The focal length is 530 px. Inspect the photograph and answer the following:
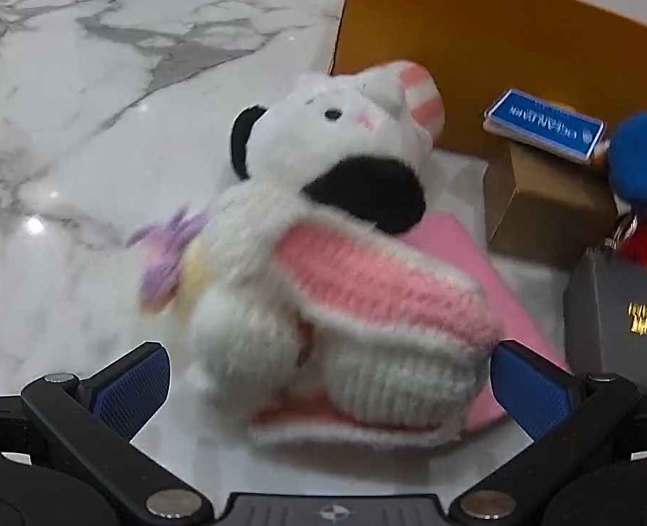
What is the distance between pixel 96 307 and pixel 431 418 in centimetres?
14.2

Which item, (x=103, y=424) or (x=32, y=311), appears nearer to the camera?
(x=103, y=424)

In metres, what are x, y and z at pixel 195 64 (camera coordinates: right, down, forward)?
(-0.088, -0.134, 0.335)

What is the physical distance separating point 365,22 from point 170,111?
0.417 feet

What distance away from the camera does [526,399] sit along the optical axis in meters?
0.114

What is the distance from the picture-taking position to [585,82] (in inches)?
9.84

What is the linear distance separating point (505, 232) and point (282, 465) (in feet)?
0.472

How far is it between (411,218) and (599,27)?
15.3 cm

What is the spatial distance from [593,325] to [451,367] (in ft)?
0.286

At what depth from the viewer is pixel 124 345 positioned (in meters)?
0.199

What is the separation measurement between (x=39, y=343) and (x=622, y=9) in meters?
0.501

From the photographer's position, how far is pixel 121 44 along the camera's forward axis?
1.136ft

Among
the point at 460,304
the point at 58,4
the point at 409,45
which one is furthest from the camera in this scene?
the point at 58,4

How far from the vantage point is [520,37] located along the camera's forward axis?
241mm

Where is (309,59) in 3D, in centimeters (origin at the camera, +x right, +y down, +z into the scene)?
(-1.0, -14.4, 35.4)

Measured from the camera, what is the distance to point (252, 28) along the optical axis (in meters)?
0.377

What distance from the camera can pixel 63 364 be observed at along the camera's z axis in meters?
0.189

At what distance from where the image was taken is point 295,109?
0.691 feet

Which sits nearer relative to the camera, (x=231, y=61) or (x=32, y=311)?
(x=32, y=311)

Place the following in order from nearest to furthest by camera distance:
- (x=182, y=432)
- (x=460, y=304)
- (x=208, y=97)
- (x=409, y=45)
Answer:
(x=460, y=304)
(x=182, y=432)
(x=409, y=45)
(x=208, y=97)

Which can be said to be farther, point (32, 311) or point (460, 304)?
point (32, 311)

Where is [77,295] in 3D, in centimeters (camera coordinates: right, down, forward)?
(-10.5, 1.6, 21.0)

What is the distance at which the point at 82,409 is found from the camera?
0.275ft
